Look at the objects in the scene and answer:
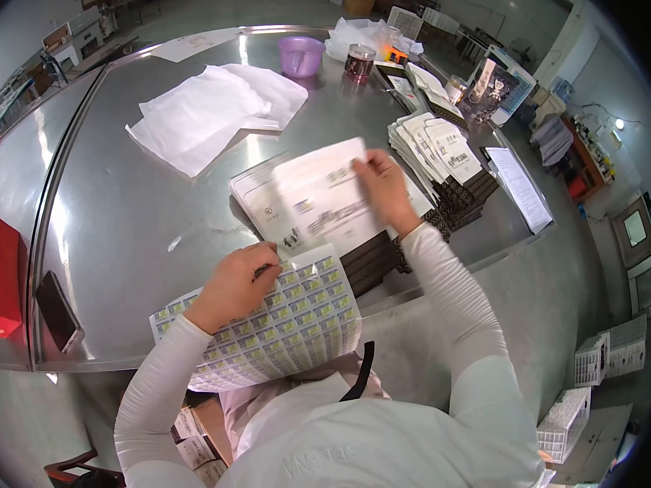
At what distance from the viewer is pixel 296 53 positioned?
0.51 meters

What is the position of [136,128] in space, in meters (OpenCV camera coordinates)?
(-0.457, -0.294, 0.438)

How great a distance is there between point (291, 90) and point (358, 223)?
16.74 inches

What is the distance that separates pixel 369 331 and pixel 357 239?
855 mm

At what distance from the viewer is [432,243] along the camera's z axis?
0.32 m

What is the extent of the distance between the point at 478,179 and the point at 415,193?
0.20 m

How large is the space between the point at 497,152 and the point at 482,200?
1.168 ft

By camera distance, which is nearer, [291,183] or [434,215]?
[291,183]

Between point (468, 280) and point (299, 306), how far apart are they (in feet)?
0.78

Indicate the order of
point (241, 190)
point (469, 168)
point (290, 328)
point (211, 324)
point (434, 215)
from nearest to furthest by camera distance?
1. point (211, 324)
2. point (290, 328)
3. point (241, 190)
4. point (434, 215)
5. point (469, 168)

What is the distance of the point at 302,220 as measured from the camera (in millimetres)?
347

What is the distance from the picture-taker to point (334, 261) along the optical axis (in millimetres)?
342

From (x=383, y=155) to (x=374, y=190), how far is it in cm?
5.5

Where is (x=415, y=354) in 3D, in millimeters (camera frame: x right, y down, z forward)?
(456, 539, 1106)

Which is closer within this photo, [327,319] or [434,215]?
[327,319]

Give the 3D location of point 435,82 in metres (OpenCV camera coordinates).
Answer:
(0.383, -0.541, 0.659)

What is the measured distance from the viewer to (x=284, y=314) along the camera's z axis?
0.33 meters

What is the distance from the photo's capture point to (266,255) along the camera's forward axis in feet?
1.03

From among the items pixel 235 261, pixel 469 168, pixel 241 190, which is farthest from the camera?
pixel 469 168

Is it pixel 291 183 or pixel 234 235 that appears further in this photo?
pixel 234 235

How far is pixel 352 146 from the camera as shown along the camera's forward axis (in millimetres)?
341

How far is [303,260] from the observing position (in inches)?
13.20

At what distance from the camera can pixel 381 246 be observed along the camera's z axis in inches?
15.46
